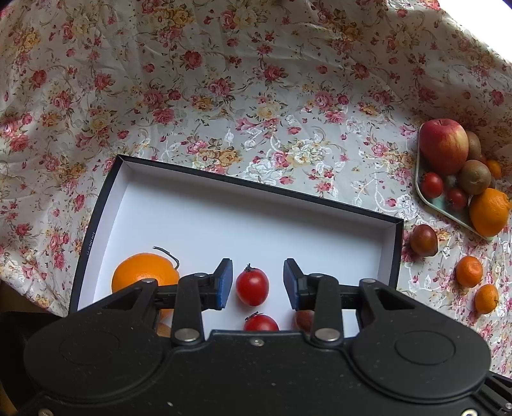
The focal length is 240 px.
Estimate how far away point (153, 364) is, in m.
0.04
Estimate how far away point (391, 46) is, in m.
0.23
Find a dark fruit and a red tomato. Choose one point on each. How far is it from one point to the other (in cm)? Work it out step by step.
Dark fruit: pixel (424, 239), depth ≈ 21.5 cm
Red tomato: pixel (251, 282), depth ≈ 19.7 cm
Offset in the image plane ≈ 19.0 cm
Depth offset = 21.5 - 19.7 = 1.8 cm
Straight-line distance = √(offset in the image plane² + depth offset²) = √(19.0² + 1.8²) = 19.1 cm
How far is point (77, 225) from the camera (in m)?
0.25
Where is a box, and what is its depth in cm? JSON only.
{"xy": [205, 217], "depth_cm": 25.2}
